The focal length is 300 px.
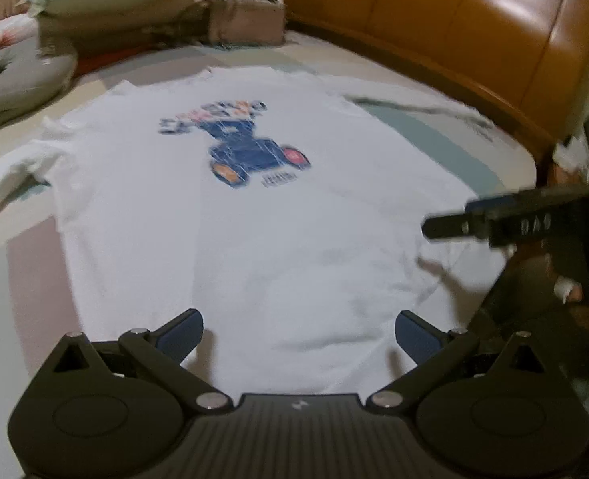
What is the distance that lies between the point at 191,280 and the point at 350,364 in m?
0.11

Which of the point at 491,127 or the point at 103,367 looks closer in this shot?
the point at 103,367

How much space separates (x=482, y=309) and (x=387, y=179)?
0.546 feet

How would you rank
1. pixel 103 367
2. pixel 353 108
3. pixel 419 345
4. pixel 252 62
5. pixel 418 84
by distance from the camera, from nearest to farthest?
pixel 103 367
pixel 419 345
pixel 353 108
pixel 252 62
pixel 418 84

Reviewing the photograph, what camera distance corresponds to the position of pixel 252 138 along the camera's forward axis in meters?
0.31

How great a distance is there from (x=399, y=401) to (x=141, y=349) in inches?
2.93

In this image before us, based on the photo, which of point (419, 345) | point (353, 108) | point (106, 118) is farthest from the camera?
point (353, 108)

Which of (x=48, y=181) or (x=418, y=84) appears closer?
(x=48, y=181)

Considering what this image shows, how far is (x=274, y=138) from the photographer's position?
1.052 ft

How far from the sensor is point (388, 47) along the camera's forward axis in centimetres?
70.8

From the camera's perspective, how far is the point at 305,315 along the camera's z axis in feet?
0.60

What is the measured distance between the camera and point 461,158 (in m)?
0.39

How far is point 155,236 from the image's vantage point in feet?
0.66

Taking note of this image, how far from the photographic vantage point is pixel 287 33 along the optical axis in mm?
837

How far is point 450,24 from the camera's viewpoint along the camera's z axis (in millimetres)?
557

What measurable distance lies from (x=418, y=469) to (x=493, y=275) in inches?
10.33

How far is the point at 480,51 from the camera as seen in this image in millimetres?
536

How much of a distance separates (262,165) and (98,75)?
45.7 centimetres

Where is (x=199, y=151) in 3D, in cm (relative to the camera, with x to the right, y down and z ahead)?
(-9.5, -8.9, 28.1)

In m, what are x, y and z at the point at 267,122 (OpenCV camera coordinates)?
(-0.033, -0.143, 0.345)

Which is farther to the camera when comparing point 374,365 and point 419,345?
point 374,365

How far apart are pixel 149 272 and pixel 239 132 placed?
0.658 feet

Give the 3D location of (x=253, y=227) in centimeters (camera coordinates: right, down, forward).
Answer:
(-3.1, -0.9, 22.6)
